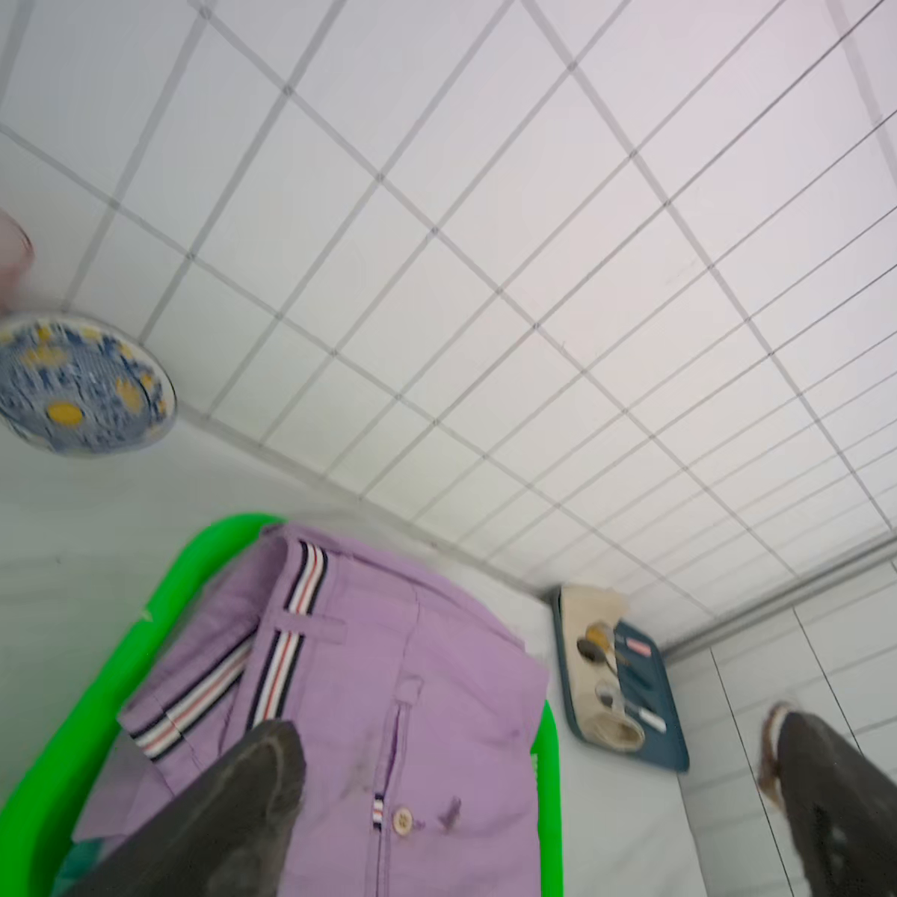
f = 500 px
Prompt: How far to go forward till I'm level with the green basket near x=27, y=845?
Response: 2.4 inches along the approach axis.

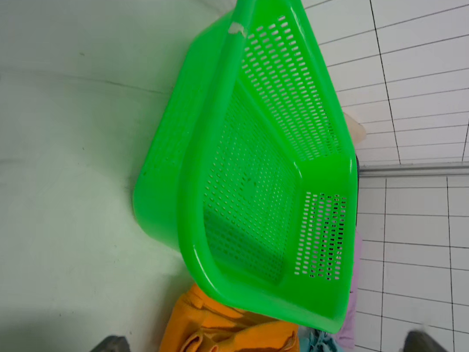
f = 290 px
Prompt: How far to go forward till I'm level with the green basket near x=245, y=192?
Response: 10.7 inches along the approach axis.

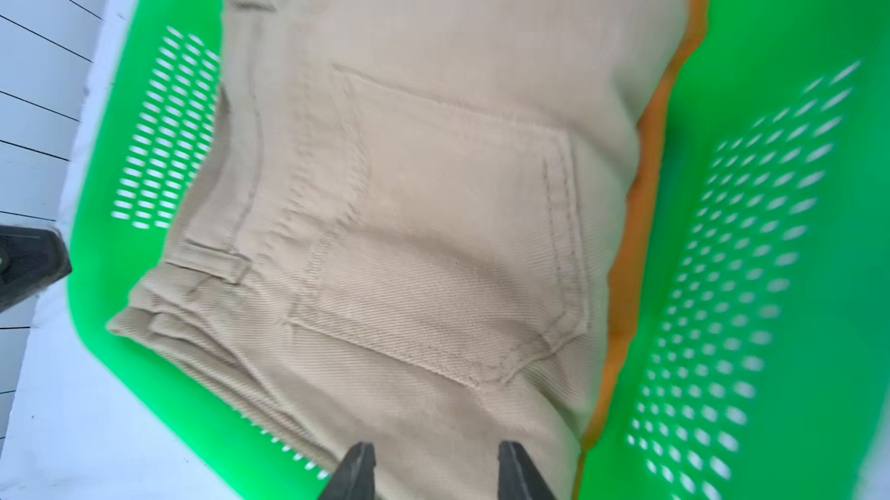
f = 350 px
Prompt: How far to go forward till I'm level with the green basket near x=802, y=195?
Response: 1.8 inches along the approach axis.

